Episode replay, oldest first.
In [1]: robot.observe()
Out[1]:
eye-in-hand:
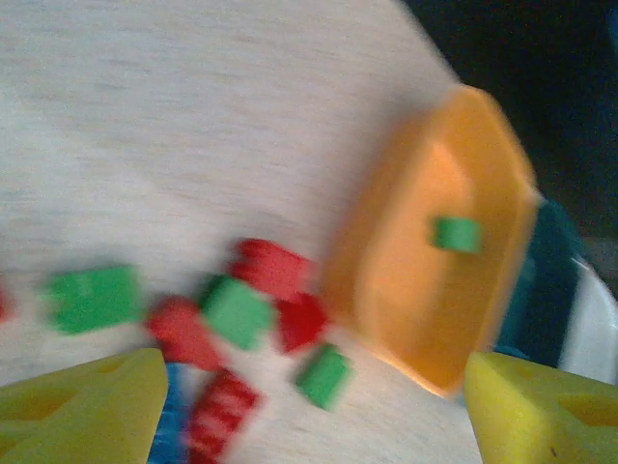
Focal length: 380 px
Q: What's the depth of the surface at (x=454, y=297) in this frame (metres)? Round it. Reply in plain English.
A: The camera's distance to the surface at (x=454, y=297) comes out to 0.37 meters.
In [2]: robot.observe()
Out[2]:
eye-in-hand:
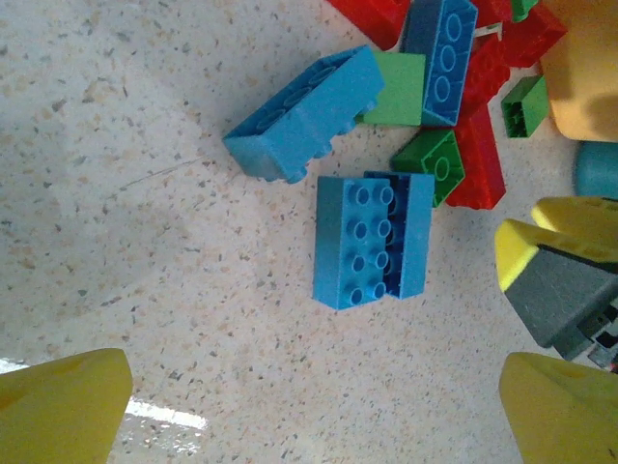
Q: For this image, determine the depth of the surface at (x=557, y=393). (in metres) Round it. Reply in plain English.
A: Seen from the camera, the surface at (x=557, y=393) lies at a depth of 0.07 meters.
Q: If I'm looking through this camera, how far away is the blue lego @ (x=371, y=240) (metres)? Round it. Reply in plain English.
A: The z-distance from the camera to the blue lego @ (x=371, y=240) is 0.18 meters.
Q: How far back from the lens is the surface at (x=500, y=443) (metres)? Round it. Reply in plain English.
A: Measured from the camera, the surface at (x=500, y=443) is 0.39 meters away.
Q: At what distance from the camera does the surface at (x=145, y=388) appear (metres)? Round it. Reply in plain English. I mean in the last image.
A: From the lens, the surface at (x=145, y=388) is about 0.15 meters away.
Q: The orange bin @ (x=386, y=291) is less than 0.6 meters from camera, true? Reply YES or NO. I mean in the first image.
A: YES
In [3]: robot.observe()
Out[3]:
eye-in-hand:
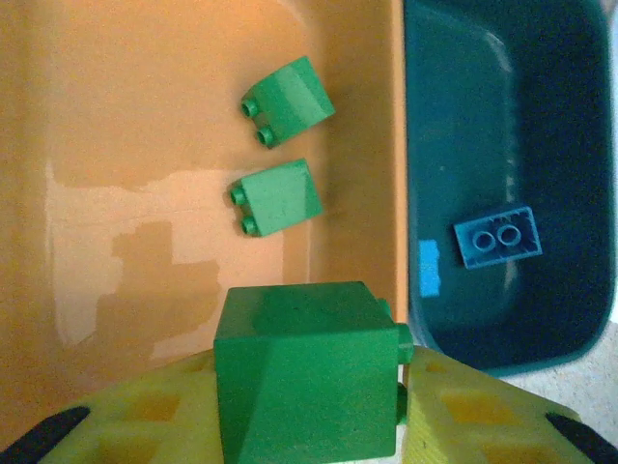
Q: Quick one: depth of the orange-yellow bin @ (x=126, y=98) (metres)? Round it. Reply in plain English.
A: Looking through the camera, the orange-yellow bin @ (x=126, y=98) is about 0.18 meters away.
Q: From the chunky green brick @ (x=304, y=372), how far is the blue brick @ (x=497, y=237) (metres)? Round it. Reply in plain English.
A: In the real scene, the chunky green brick @ (x=304, y=372) and the blue brick @ (x=497, y=237) are separated by 0.22 meters, point to point.
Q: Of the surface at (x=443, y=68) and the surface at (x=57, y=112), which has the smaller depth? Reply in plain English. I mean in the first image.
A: Depth-wise, of the surface at (x=443, y=68) and the surface at (x=57, y=112), the nearer is the surface at (x=57, y=112).
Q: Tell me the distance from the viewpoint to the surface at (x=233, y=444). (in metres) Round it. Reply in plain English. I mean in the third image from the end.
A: The distance from the camera to the surface at (x=233, y=444) is 0.26 meters.
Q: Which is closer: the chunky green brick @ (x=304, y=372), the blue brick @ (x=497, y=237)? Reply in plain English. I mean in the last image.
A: The nearer to the camera, of the chunky green brick @ (x=304, y=372) and the blue brick @ (x=497, y=237), is the chunky green brick.
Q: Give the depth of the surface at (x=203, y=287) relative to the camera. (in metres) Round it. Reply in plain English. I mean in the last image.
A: The surface at (x=203, y=287) lies at roughly 0.19 meters from the camera.
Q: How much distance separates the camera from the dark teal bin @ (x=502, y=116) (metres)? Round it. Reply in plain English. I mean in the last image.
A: The dark teal bin @ (x=502, y=116) sits 0.29 meters from the camera.
